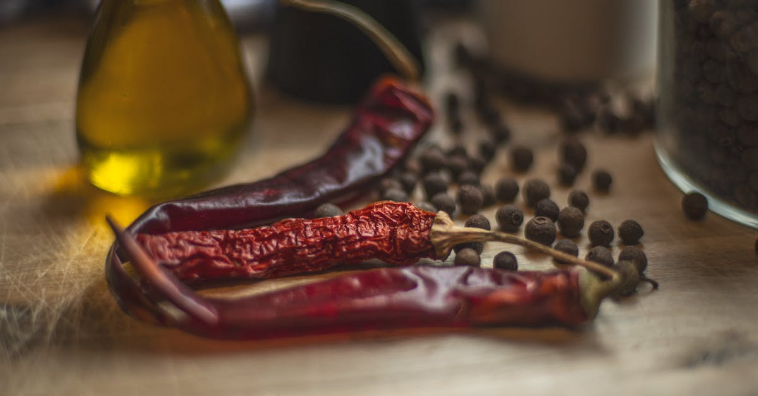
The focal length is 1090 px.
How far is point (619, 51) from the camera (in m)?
0.322
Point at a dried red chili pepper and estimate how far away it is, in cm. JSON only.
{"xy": [362, 232], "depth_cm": 24.5}
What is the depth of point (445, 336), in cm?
22.4
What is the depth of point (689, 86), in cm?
25.7
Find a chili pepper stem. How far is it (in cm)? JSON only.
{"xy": [586, 278], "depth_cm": 22.2}
